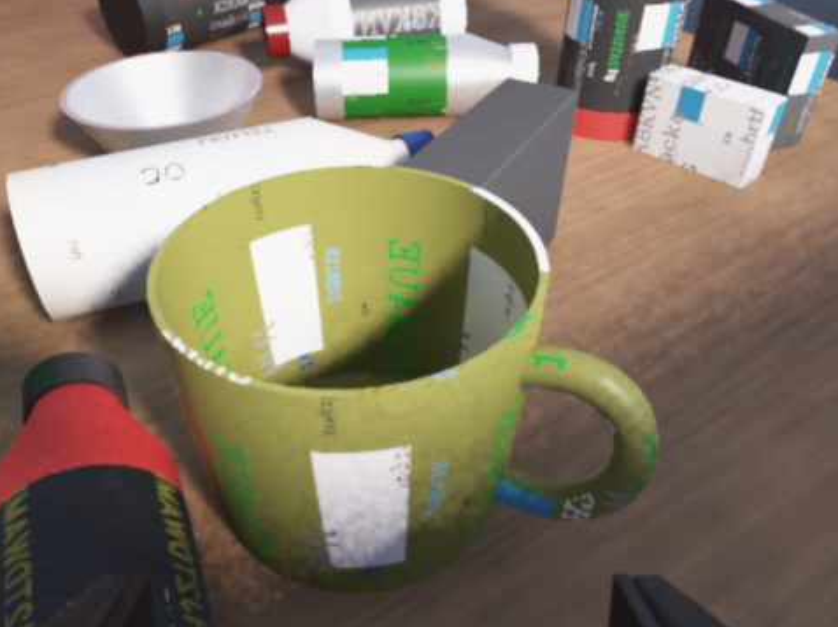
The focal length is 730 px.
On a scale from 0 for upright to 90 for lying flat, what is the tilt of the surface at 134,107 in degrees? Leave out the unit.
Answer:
31
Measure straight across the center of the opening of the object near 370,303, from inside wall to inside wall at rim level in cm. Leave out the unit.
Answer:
9.2
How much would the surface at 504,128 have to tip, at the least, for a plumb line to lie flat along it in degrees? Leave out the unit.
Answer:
90
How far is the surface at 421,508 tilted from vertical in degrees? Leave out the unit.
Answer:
3
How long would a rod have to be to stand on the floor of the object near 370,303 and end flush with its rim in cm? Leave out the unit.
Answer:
7.8
